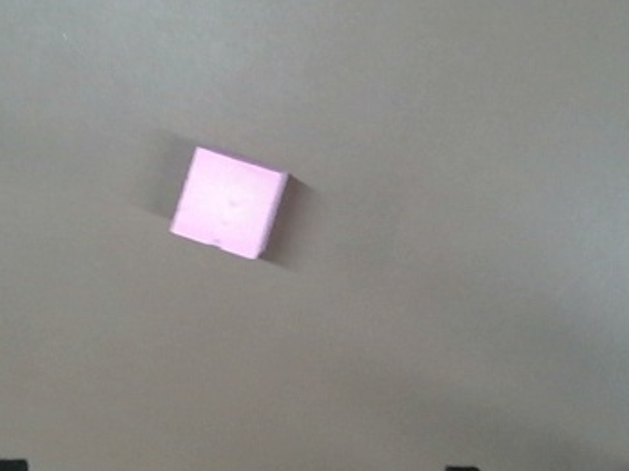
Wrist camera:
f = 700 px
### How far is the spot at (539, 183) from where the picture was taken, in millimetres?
524

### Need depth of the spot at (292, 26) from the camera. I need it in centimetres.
51.5

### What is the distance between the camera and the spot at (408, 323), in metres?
0.541

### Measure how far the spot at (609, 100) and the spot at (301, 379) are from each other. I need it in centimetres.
30.8

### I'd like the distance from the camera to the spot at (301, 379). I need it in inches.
21.6

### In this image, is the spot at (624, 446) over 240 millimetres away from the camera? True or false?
True

